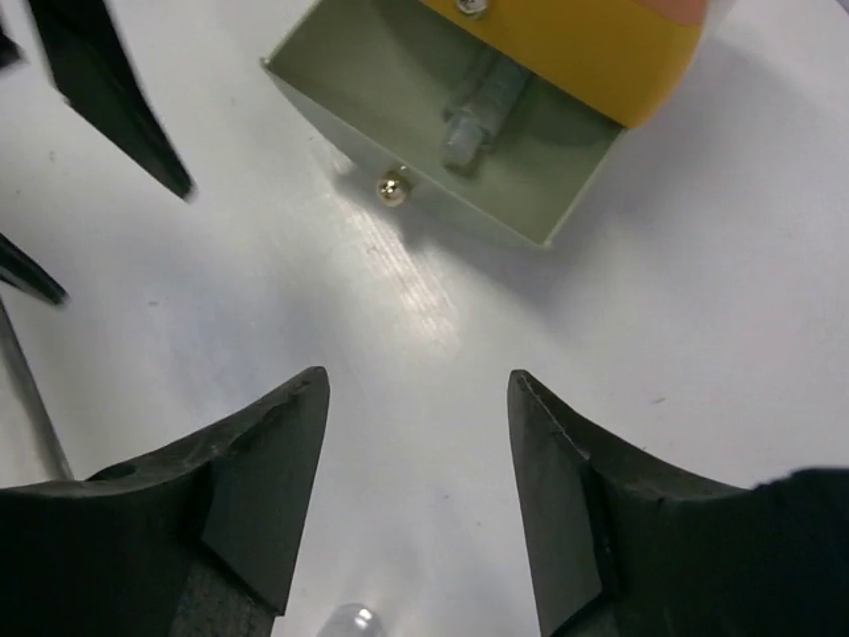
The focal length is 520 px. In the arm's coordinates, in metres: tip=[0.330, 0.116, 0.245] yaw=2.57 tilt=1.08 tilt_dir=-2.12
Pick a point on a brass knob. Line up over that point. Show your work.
Brass knob: at (390, 187)
Spot straight below the gripper: (446, 406)
Offset right in the image ≈ -0.034 m
Offset up in the image ≈ 0.140 m
Image right, in the arm's axes = (cos(yaw), sin(yaw)) = (cos(2.57), sin(2.57)) = (-0.841, 0.541)
Image up, in the arm's axes = (-sin(yaw), cos(yaw)) = (-0.541, -0.841)
Move = offset right * image right + offset up * image up = -0.034 * (-0.841, 0.541) + 0.140 * (-0.541, -0.841) = (-0.047, -0.136) m
Target = tip + move = (0.330, 0.116) + (-0.047, -0.136) = (0.283, -0.020) m
Length of the move = sqrt((-0.047)^2 + (-0.136)^2) = 0.144 m
Already lined up (within 0.02 m)? 0.144 >= 0.02, so no
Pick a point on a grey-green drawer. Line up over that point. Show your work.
Grey-green drawer: at (372, 67)
Spot straight below the gripper: (446, 406)
Offset right in the image ≈ -0.051 m
Offset up in the image ≈ 0.241 m
Image right, in the arm's axes = (cos(yaw), sin(yaw)) = (cos(2.57), sin(2.57)) = (-0.841, 0.541)
Image up, in the arm's axes = (-sin(yaw), cos(yaw)) = (-0.541, -0.841)
Move = offset right * image right + offset up * image up = -0.051 * (-0.841, 0.541) + 0.241 * (-0.541, -0.841) = (-0.087, -0.230) m
Target = tip + move = (0.330, 0.116) + (-0.087, -0.230) = (0.243, -0.114) m
Length of the move = sqrt((-0.087)^2 + (-0.230)^2) = 0.246 m
Already lined up (within 0.02 m)? 0.246 >= 0.02, so no
